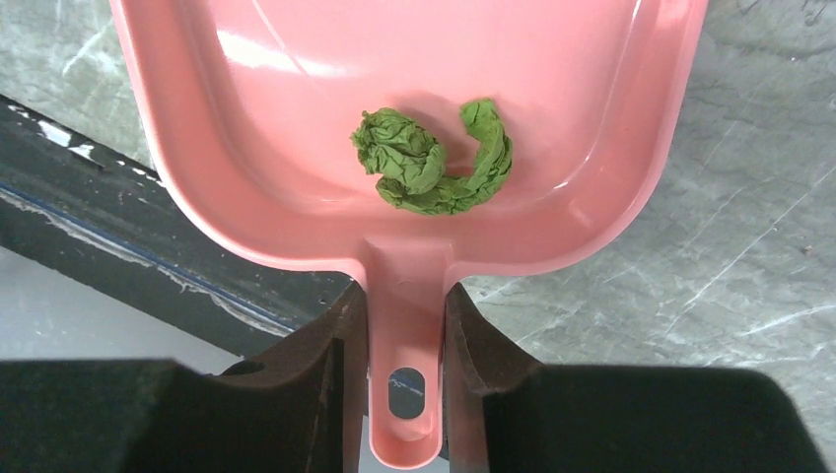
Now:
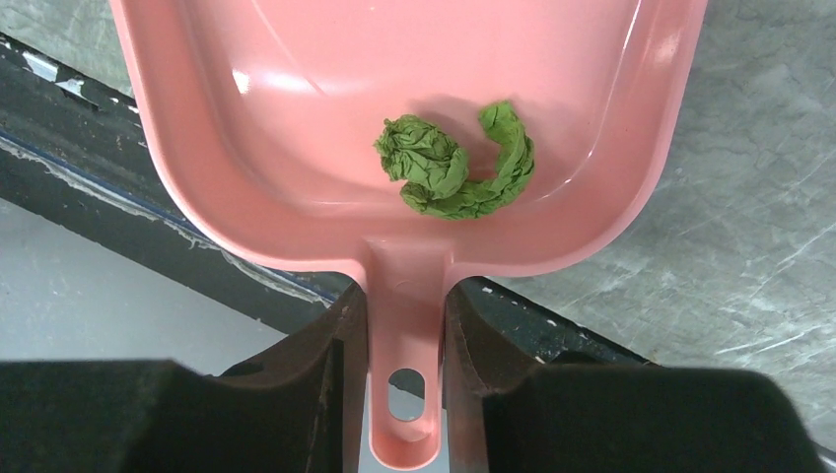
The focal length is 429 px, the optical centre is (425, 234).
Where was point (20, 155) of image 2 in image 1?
[23, 207]
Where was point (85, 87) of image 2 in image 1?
[94, 151]
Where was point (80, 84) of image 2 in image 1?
[89, 148]
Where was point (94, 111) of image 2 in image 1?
[99, 171]
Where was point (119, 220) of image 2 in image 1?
[114, 265]
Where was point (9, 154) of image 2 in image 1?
[13, 206]
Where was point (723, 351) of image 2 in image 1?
hidden
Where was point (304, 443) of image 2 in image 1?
on the gripper
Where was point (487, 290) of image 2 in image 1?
hidden
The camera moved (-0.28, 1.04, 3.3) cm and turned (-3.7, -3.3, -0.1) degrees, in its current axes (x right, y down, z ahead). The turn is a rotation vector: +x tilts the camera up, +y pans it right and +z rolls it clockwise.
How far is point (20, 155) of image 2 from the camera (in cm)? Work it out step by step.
In image 1: (23, 207)
Lens distortion: small
Without the rotation = (23, 207) rotated by (3.7, 3.3, 0.1) degrees = (65, 180)
Disparity in x = 65 − 20 = 45 px
Pixels from centre = 65 − 425 = -360 px
Depth = (focal length × move right − pixels from centre × move ahead) / disparity = (429 × (-0.28) − (-360) × 3.3) / 45 = (-120.12 − (-1188)) / 45 = 1067.88 / 45 = 23.7 cm
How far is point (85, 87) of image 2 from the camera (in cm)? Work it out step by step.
In image 1: (94, 151)
Lens distortion: small
Without the rotation = (94, 151) rotated by (3.7, 3.3, 0.1) degrees = (128, 125)
Disparity in x = 128 − 85 = 43 px
Pixels from centre = 128 − 425 = -297 px
Depth = (focal length × move right − pixels from centre × move ahead) / disparity = (429 × (-0.28) − (-297) × 3.3) / 43 = (-120.12 − (-980.1)) / 43 = 859.98 / 43 = 20.0 cm
